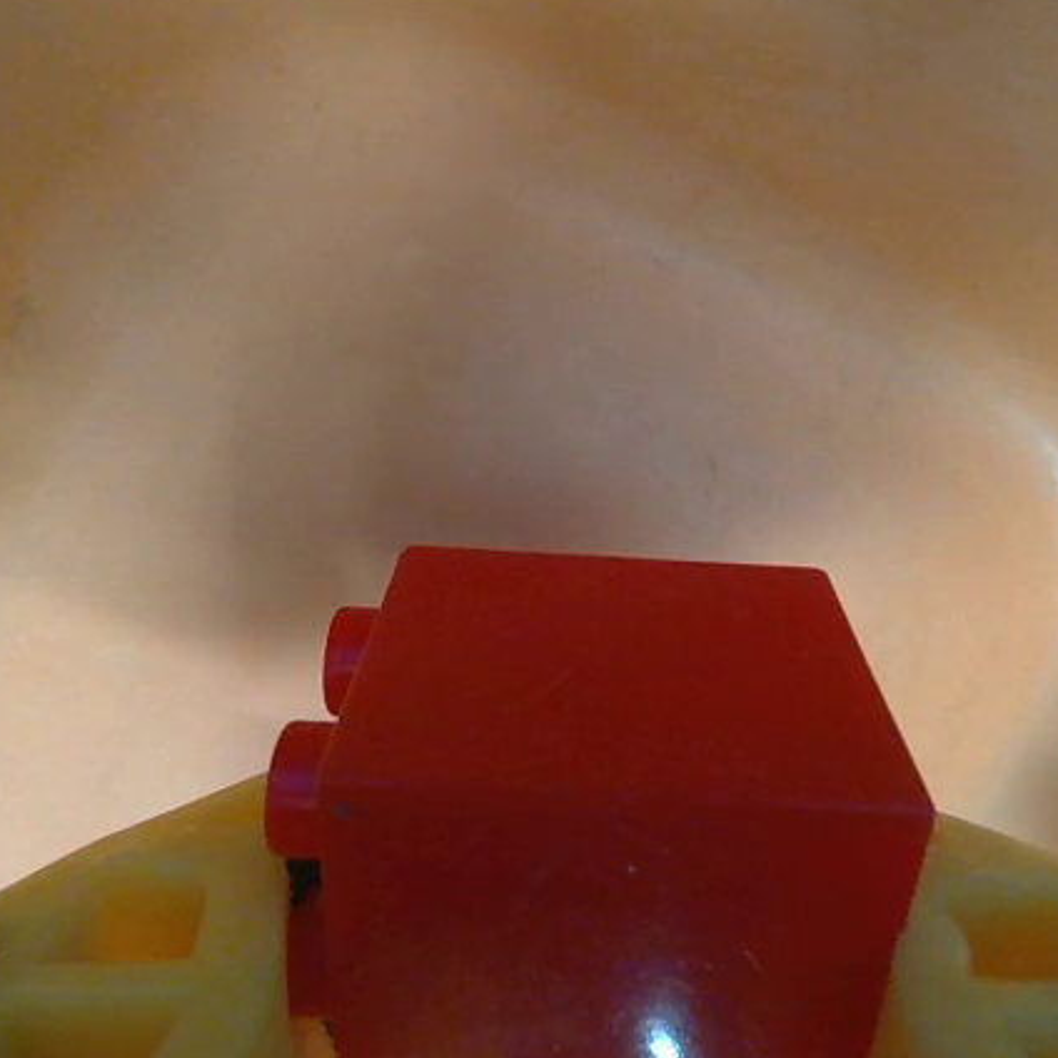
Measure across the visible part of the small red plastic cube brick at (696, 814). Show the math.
Real span ≈ 4.5 cm
Edges: (268, 814), (931, 814)
Span in the image = 931 − 268 = 663 px
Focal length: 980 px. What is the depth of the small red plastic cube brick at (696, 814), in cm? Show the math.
Depth = focal length × real span ÷ span in the image = 980 × 4.5 ÷ 663 = 6.7 cm
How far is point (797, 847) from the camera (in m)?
0.064
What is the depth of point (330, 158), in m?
0.101
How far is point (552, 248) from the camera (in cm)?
11.1
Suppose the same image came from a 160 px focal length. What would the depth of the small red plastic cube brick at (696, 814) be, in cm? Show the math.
Depth = focal length × real span ÷ span in the image = 160 × 4.5 ÷ 663 = 1.1 cm
